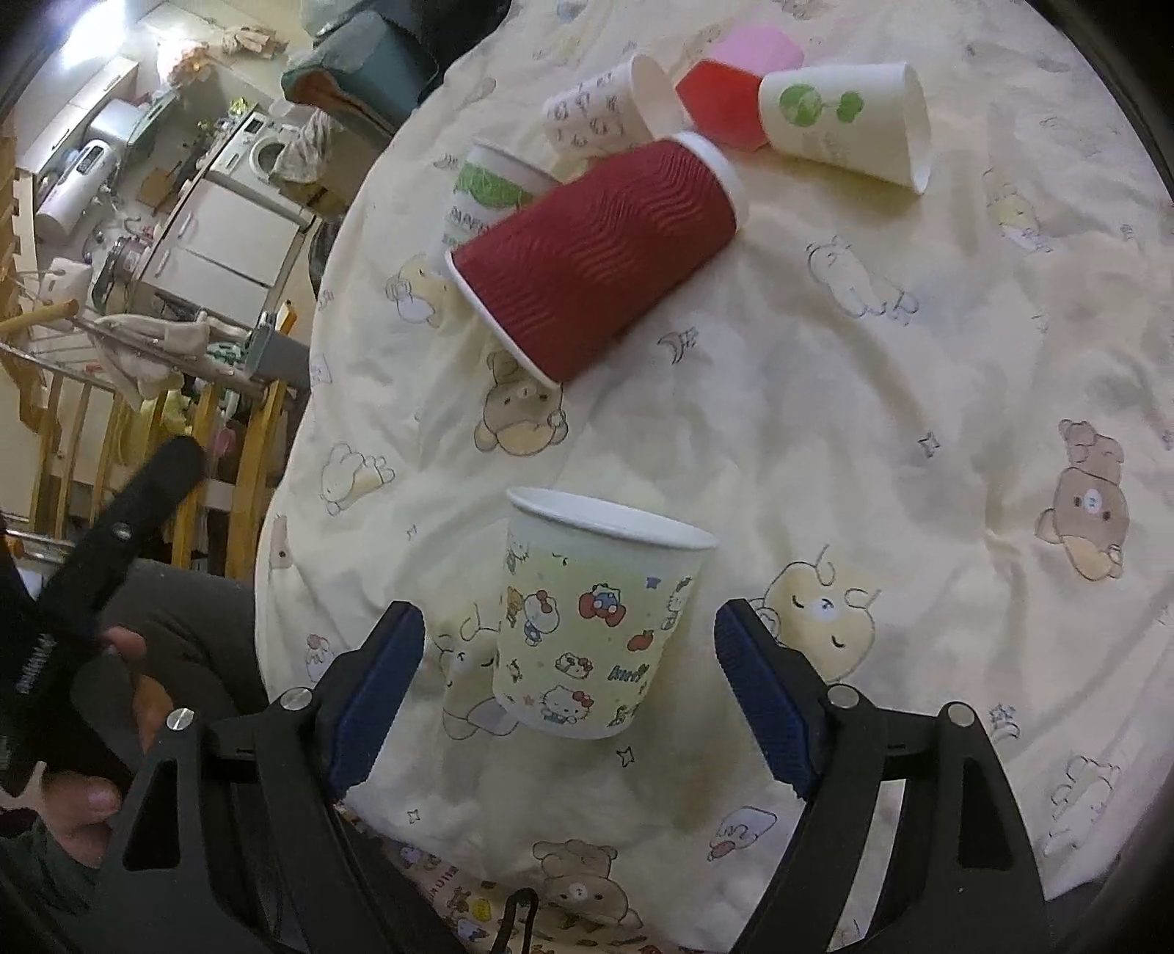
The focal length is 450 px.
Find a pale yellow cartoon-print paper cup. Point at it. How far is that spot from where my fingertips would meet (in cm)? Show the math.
Where the fingertips would meet: pixel (572, 613), depth ≈ 12.9 cm
Pale yellow cartoon-print paper cup: pixel (595, 624), depth ≈ 12.0 cm
Ahead = object depth − fingertip depth = 12.0 − 12.9 = -0.9 cm
Right of the fingertips ≈ 0.6 cm
Down from the fingertips ≈ 0.1 cm
Distance = √(ahead² + right² + down²) = √((-0.9)² + 0.6² + 0.1²) = 1.1 cm
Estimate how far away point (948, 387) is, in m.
0.132
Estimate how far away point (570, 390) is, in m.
0.226
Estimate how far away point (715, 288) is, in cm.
19.1
